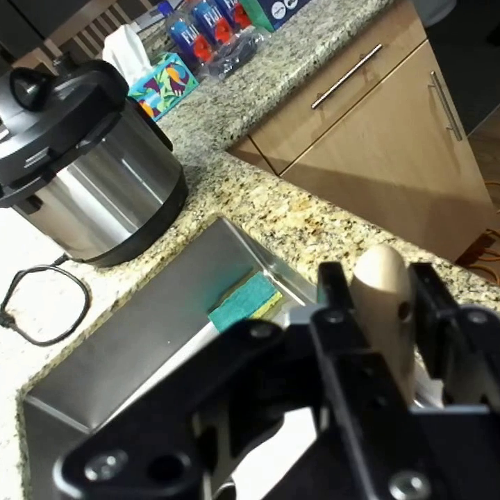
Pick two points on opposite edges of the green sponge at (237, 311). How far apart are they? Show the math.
Actual span ≈ 11.4 cm
Endpoints: (217, 330), (271, 282)
Span in the image = √((271 − 217)² + (330 − 282)²) = 72 px
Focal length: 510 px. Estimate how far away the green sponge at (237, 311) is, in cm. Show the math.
Depth = focal length × actual span / span in the image = 510 × 11.4 / 72 = 80.8 cm
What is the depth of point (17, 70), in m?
0.742
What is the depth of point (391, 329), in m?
0.157
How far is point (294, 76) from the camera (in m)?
0.975
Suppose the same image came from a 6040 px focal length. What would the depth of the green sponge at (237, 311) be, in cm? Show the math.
Depth = focal length × actual span / span in the image = 6040 × 11.4 / 72 = 956.3 cm
